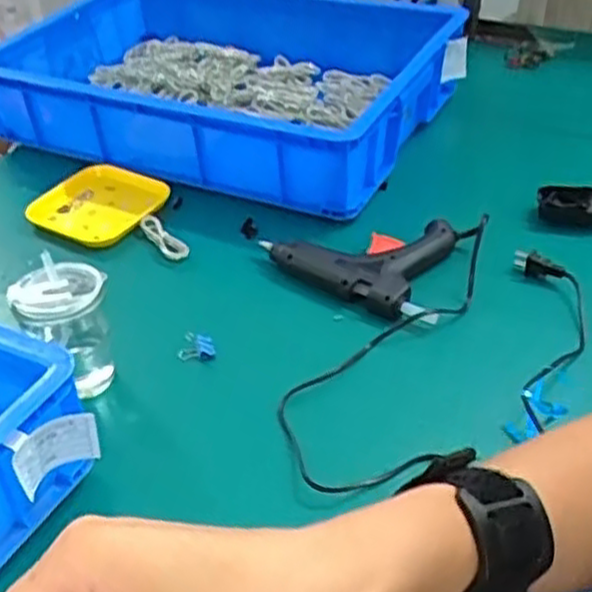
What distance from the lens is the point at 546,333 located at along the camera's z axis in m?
0.699

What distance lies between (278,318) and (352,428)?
0.454ft

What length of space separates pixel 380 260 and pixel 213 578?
55.3 centimetres

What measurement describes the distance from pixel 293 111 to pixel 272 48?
0.151 m

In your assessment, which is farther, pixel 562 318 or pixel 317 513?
pixel 562 318

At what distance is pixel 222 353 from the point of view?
28.10 inches

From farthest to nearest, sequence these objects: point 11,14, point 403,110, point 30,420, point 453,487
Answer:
point 11,14, point 403,110, point 30,420, point 453,487

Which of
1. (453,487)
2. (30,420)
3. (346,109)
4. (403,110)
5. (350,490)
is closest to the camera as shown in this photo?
(453,487)

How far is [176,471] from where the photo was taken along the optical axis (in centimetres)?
66.0

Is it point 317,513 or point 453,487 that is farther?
point 317,513

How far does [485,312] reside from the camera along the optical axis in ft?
2.365

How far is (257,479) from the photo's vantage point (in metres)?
0.639

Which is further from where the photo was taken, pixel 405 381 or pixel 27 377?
pixel 405 381

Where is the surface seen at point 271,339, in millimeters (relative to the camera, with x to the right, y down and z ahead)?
(-23, 40, 717)

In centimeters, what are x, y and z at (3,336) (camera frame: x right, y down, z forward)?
(-22.7, 3.1, 59.8)

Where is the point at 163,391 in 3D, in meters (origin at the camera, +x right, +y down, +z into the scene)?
(-0.120, 0.086, 0.698)

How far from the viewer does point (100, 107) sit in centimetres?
92.0

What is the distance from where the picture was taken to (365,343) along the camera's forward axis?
0.709 m

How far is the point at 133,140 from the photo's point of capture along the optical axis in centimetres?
92.4

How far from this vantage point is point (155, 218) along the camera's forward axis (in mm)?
855

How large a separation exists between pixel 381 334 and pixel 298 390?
0.097 meters

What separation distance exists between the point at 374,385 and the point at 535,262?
19.5 cm

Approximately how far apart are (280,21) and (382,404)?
1.983ft
